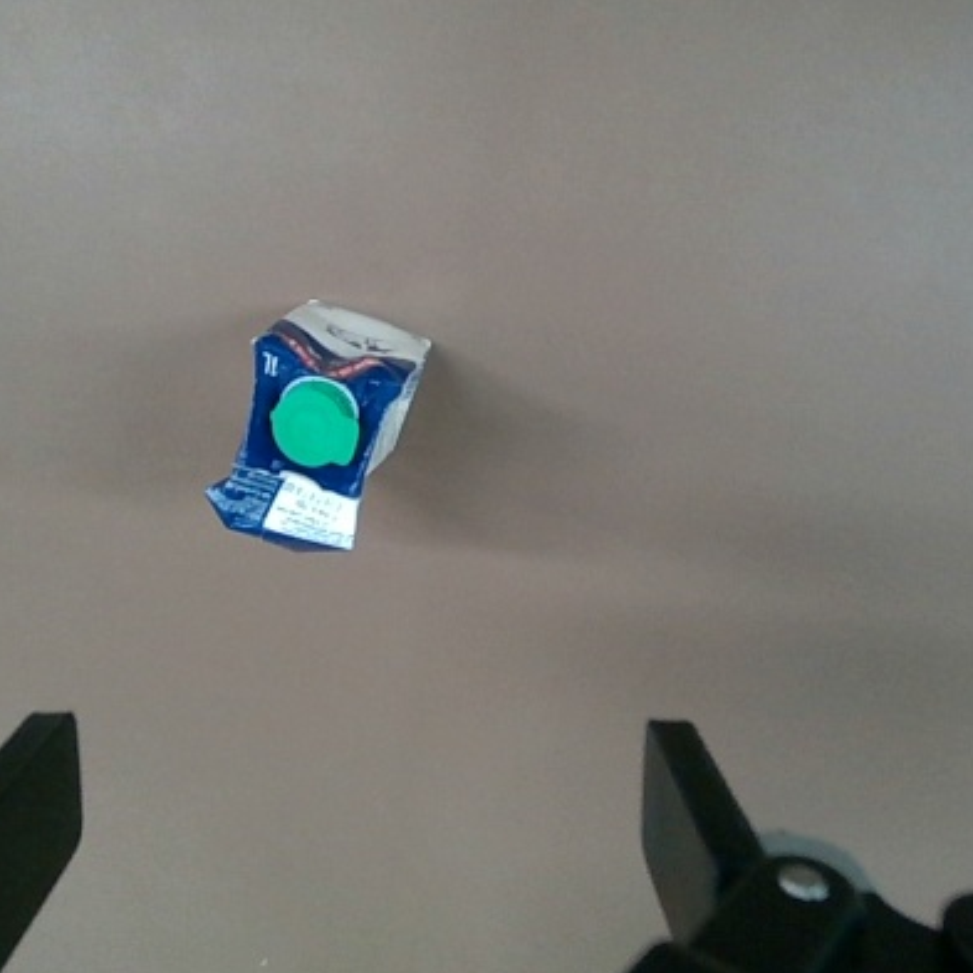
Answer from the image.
Someone facing the camera is told to glance toward the blue carton located at x=337, y=372. With 12 o'clock straight ahead, should they glance nearer 3 o'clock or 9 o'clock? Answer: 3 o'clock
If a crop mistakenly cut the green cap located at x=315, y=414 out of the photo, which half was removed, left or right? Answer: left
